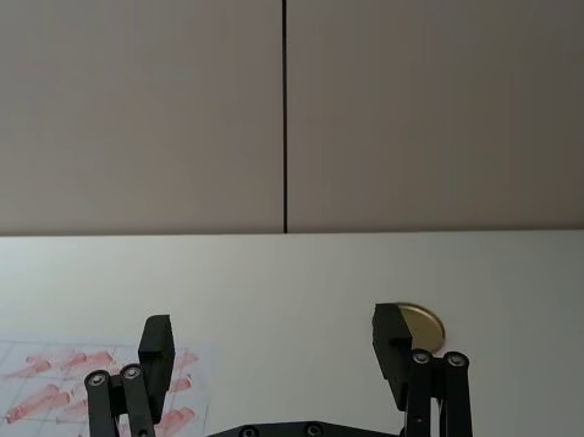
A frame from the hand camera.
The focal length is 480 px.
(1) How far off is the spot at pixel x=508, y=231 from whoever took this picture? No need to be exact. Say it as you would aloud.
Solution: Twenty-four inches
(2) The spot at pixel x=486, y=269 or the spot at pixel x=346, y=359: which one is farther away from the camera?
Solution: The spot at pixel x=486, y=269
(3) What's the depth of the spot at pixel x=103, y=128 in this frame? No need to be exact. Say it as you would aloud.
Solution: Twenty-one inches
